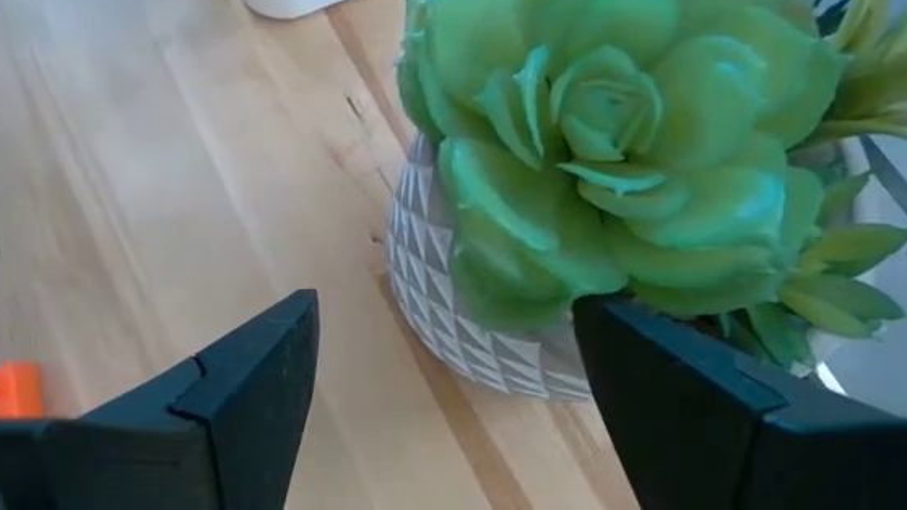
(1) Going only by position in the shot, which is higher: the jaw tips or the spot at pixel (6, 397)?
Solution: The jaw tips are higher in the shot.
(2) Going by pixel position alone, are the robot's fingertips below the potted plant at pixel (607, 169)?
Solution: Yes.
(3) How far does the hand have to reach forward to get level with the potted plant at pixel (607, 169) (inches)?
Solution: Around 0.4 in to go.
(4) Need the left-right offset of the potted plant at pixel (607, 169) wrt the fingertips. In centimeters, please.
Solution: Roughly 3.2 cm to the right for the potted plant at pixel (607, 169).
